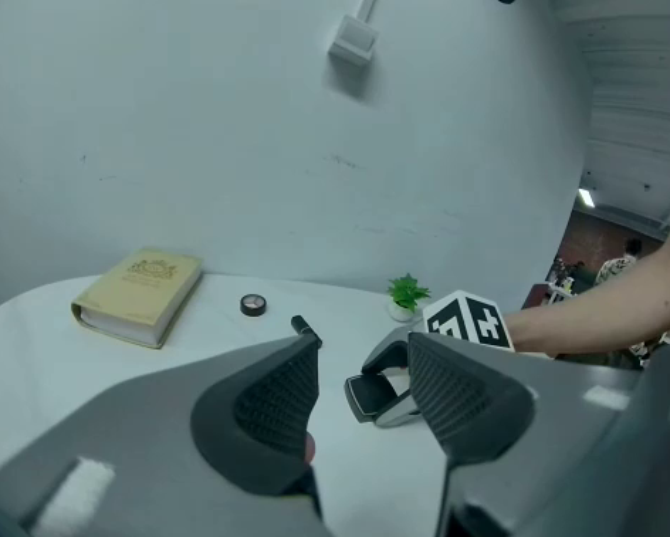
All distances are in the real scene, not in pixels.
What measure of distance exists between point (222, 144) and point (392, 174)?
0.40 meters

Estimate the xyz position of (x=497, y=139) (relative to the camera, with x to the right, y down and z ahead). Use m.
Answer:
(0.580, -0.452, 0.547)

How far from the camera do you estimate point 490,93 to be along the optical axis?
1.478 feet

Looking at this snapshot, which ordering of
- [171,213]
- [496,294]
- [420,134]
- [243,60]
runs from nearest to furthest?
[243,60] < [171,213] < [420,134] < [496,294]

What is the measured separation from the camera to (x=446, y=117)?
1.509 feet

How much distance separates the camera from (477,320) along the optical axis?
18.3 cm

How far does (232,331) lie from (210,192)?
0.907ft

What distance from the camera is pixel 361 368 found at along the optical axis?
35.3 cm

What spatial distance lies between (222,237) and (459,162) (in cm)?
69.6

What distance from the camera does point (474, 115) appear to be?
0.48 meters

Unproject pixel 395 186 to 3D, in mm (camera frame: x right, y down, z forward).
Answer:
(158, -216, 522)

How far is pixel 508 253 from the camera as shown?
0.89 meters

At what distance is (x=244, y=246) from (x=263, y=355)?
0.44 metres

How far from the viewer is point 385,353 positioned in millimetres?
301

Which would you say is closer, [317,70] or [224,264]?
[317,70]

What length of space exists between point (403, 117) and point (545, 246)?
1466mm

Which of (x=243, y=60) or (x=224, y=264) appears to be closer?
(x=243, y=60)

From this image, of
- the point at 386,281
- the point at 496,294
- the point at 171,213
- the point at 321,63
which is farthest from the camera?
the point at 496,294

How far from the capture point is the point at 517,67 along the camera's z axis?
0.42 metres

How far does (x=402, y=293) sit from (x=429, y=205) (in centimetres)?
30.3

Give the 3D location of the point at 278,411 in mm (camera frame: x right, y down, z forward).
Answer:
(-23, 56, 78)

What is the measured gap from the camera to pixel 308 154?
1.391ft

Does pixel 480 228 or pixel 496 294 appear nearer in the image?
pixel 480 228
